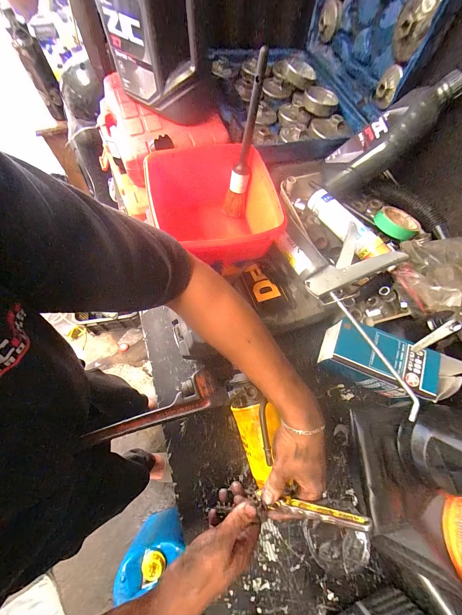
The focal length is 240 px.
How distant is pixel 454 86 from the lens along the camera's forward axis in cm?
46.3

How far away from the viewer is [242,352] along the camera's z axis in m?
0.291

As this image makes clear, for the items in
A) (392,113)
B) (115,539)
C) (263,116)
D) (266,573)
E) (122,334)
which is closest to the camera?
(266,573)

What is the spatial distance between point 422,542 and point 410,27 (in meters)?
0.855

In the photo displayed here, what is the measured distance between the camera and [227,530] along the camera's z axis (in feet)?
0.915

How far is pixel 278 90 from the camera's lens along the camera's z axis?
696 mm

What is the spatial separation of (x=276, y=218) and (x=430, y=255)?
1.133 ft

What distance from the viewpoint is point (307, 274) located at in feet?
1.407

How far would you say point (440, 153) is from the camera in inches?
21.46

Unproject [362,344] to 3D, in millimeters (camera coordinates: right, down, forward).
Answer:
(222, 64, 422)

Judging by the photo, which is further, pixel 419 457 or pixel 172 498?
pixel 172 498

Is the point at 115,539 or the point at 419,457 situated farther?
the point at 115,539

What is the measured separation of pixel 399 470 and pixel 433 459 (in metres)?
0.050

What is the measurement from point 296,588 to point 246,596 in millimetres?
75

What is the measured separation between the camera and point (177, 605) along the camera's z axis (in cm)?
23.3

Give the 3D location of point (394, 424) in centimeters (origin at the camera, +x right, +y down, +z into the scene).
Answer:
(26.6, 19.3, 40.6)

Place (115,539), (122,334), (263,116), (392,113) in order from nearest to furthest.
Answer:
1. (392,113)
2. (263,116)
3. (115,539)
4. (122,334)

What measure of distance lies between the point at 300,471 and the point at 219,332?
194mm

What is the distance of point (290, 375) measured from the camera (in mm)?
307

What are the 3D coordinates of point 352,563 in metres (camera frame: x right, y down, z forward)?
(0.185, 0.392, 0.367)

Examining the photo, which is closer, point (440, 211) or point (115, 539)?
point (440, 211)

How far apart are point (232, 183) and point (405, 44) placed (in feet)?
1.445

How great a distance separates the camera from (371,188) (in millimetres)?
587
